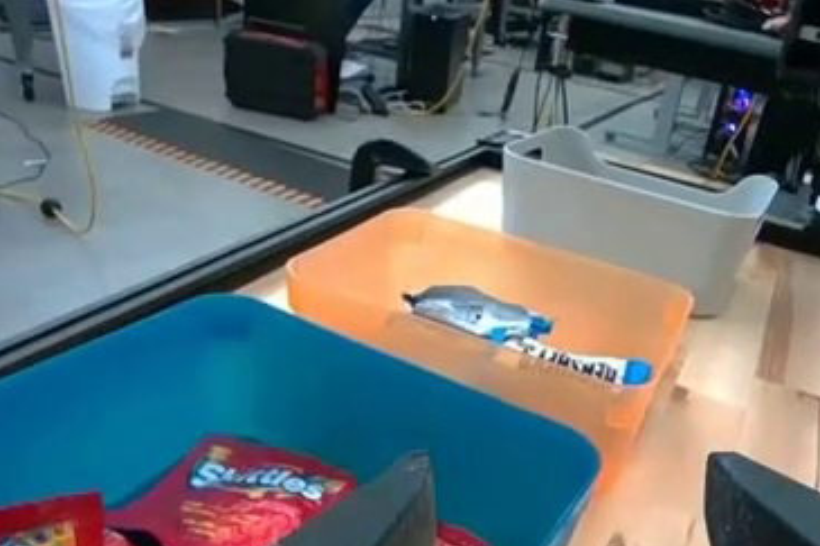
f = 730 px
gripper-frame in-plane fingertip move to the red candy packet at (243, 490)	11.3 centimeters to the left / 9.1 centimeters down.
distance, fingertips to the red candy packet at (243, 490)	20.9 centimeters.
